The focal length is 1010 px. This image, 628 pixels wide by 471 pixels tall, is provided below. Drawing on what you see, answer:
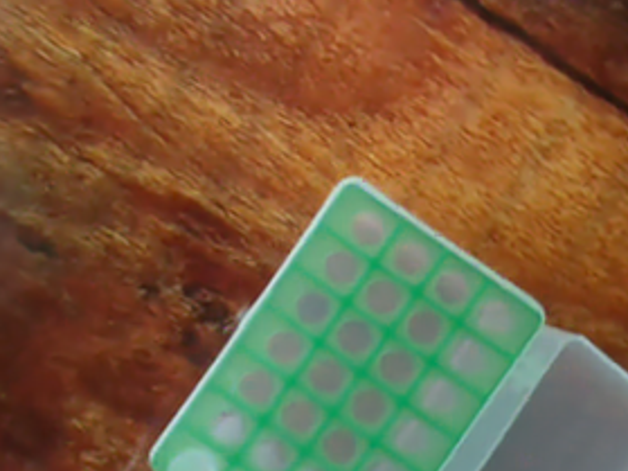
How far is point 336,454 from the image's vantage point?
0.349 metres

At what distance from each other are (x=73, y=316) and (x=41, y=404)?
4.4cm

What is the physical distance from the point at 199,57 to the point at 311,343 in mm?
192

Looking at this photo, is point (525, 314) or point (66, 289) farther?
point (66, 289)

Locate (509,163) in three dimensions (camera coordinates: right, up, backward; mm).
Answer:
(93, 34, -482)

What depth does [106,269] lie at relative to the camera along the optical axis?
0.489 metres

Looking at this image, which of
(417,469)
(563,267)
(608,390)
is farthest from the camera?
(563,267)

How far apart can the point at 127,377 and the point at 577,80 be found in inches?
10.09

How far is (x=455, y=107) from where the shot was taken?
0.484 metres

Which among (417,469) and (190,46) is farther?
(190,46)

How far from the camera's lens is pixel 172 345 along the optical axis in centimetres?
48.5

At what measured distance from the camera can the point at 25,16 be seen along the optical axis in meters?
0.495

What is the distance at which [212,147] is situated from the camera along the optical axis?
1.604 feet

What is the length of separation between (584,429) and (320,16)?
0.227 metres

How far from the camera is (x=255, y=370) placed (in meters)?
0.353

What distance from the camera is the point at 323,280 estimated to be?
0.354 meters

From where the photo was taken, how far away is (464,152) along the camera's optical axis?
0.483 meters

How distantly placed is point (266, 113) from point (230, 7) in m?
0.053

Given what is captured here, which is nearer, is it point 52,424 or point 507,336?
point 507,336

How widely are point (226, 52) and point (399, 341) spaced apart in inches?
7.86

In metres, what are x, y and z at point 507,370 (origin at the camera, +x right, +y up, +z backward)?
(0.067, -0.047, -0.348)

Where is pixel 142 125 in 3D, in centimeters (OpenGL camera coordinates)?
(-8.1, 5.2, -49.1)

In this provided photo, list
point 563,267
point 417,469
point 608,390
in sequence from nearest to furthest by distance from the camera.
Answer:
point 417,469 < point 608,390 < point 563,267
